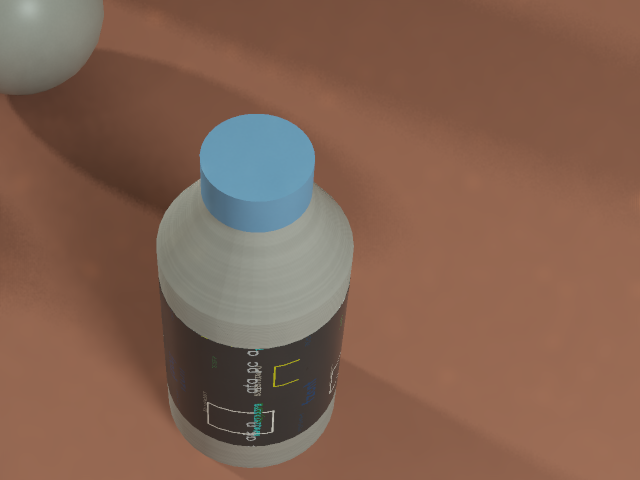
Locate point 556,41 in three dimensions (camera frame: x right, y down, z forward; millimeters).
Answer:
(100, -84, 537)

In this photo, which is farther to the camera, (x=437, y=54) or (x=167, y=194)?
(x=437, y=54)

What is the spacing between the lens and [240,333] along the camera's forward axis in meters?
0.347

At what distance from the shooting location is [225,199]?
323 mm

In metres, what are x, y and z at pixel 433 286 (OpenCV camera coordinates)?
(0.041, 0.017, 0.458)

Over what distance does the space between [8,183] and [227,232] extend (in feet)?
0.557

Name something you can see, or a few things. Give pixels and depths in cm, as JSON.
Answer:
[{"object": "bottle", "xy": [253, 295], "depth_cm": 34.0}]

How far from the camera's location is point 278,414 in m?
0.385

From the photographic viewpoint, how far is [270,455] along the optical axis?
1.332ft

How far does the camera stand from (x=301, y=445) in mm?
410

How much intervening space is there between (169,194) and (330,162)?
6.3 centimetres

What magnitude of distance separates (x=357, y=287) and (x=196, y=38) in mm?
139

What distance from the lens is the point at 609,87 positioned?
0.523 m

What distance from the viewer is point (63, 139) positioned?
49.0cm

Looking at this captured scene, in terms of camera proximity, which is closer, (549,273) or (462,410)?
(462,410)

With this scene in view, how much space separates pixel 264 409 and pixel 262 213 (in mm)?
80

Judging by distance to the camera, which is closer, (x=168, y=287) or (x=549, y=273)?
(x=168, y=287)

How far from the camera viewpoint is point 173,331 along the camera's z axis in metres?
0.368
